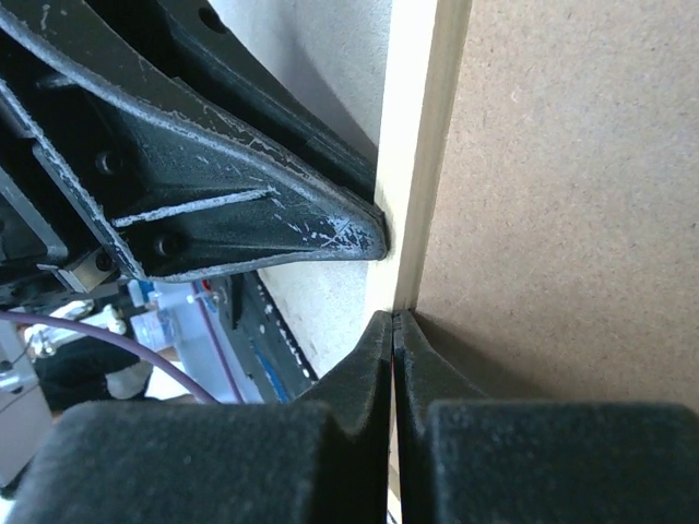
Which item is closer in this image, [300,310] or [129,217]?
[129,217]

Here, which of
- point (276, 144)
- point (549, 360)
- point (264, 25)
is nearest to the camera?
point (549, 360)

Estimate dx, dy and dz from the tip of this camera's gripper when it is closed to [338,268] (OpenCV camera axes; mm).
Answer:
(-19, -15, 57)

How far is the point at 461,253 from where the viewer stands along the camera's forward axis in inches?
4.81

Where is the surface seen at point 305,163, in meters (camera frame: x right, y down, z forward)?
(-0.012, -0.027, 0.133)

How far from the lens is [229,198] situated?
0.14 metres

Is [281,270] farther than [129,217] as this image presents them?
Yes

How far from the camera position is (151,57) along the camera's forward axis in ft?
0.48

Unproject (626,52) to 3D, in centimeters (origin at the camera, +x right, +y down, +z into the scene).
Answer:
(4.5, -3.4, 7.3)

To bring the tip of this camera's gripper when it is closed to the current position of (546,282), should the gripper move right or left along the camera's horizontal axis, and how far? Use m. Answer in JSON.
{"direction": "right", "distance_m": 0.028}

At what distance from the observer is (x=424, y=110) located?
0.367 ft

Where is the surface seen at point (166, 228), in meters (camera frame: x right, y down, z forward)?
(-0.059, -0.011, 0.161)

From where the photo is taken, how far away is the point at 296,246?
146 millimetres

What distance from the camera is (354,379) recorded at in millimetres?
88

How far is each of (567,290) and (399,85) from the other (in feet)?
0.21

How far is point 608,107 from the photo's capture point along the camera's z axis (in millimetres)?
78

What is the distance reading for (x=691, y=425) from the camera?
1.21 inches

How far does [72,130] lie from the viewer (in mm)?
137

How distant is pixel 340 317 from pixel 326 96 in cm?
9.7

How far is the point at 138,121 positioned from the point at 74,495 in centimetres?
12.4

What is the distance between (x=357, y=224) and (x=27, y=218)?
100 millimetres

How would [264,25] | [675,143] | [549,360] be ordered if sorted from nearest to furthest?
[675,143]
[549,360]
[264,25]

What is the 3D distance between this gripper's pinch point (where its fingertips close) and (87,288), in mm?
96

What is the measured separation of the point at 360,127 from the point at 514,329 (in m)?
0.08

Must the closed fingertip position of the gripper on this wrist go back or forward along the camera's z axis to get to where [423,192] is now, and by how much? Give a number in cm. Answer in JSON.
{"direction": "back", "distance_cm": 2.4}

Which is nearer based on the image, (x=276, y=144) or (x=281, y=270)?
(x=276, y=144)

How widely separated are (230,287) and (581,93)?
0.987 ft
